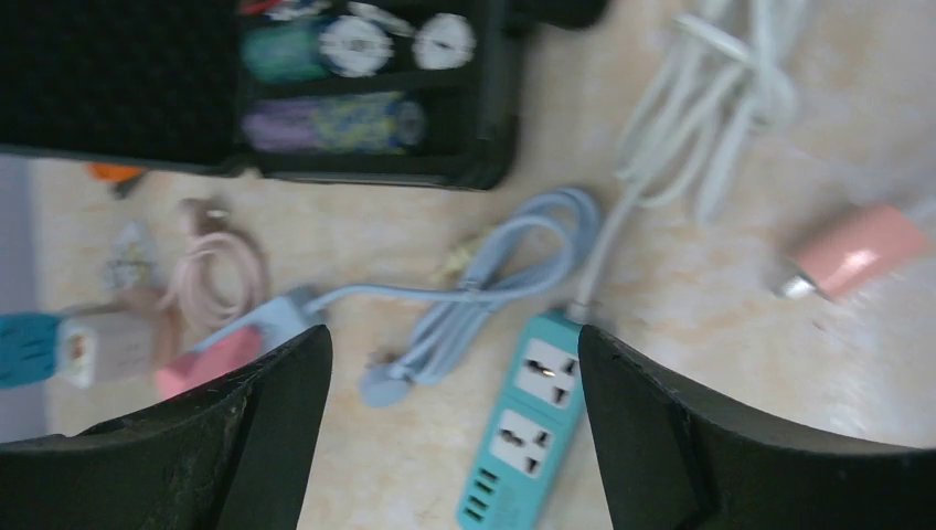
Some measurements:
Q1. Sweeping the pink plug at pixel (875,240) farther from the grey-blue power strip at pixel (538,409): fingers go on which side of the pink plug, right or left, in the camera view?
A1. left

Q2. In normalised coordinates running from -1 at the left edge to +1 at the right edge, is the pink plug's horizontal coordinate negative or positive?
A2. positive

